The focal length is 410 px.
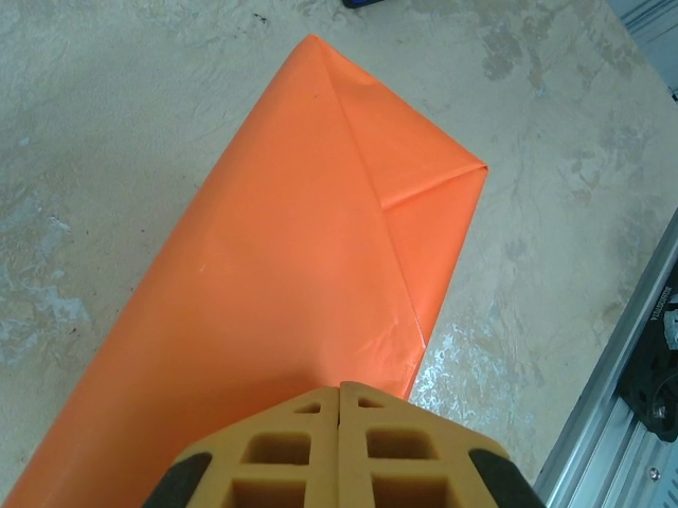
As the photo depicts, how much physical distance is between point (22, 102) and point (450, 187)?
22.6cm

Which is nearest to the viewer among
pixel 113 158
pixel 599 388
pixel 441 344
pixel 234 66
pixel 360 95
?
pixel 360 95

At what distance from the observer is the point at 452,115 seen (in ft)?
1.076

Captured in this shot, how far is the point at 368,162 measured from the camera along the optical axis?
10.9 centimetres

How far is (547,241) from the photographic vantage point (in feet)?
1.131

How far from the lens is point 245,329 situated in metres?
0.089

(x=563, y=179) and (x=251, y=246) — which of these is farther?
(x=563, y=179)

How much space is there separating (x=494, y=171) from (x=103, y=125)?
0.919 feet

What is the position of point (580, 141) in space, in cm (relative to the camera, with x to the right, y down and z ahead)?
(23.0, -10.3, 38.4)

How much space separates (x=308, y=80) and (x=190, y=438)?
0.089 metres

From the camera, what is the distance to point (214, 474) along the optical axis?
0.059 meters

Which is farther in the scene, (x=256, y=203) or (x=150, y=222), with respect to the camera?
(x=150, y=222)

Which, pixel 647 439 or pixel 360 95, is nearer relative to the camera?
pixel 360 95

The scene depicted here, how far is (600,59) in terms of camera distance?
0.420 m

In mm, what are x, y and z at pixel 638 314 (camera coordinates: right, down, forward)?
(277, 58, 372)

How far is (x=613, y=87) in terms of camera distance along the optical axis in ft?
1.382

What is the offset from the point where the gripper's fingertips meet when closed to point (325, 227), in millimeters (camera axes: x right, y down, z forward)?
(-3, -40, 7)

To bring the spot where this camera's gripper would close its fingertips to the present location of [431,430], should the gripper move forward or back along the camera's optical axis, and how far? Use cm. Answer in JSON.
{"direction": "back", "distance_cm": 2.4}

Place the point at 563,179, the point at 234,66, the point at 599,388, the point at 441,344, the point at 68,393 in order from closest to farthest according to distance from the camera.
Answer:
1. the point at 68,393
2. the point at 234,66
3. the point at 441,344
4. the point at 599,388
5. the point at 563,179

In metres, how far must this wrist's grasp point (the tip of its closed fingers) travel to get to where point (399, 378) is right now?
0.017

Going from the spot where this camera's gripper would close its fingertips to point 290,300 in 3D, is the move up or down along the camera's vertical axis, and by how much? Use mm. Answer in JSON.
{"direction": "up", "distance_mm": 23}

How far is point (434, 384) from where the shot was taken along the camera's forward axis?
280 millimetres

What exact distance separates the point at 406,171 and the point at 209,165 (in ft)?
0.543

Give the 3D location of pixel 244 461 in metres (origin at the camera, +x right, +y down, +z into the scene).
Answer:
(-0.014, 0.033, 0.064)

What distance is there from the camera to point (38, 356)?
0.198 meters

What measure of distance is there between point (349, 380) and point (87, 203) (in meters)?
0.189

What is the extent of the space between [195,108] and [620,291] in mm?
384
